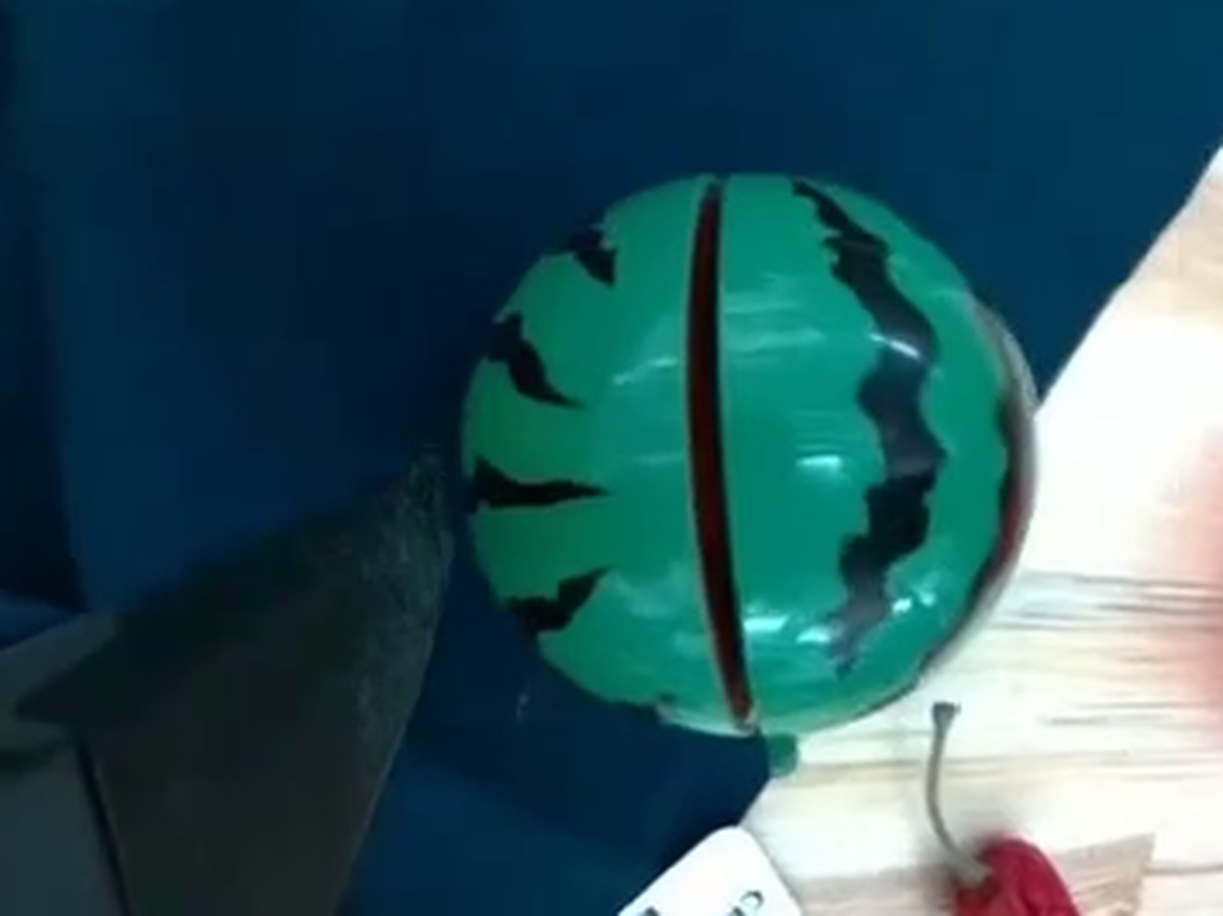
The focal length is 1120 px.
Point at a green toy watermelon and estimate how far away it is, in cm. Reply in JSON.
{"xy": [749, 418], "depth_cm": 10.0}
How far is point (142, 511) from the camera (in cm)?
12.7
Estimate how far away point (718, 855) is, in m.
0.164
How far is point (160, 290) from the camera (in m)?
0.126
